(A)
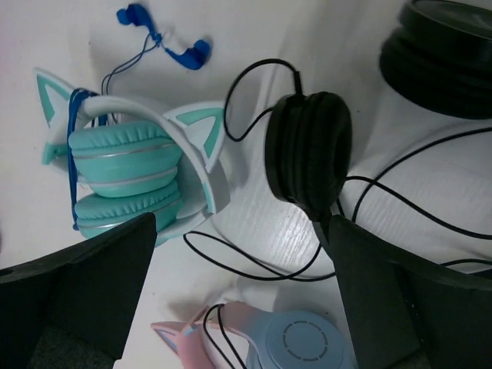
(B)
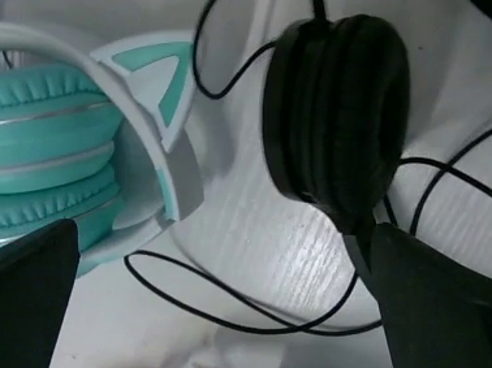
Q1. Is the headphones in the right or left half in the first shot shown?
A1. left

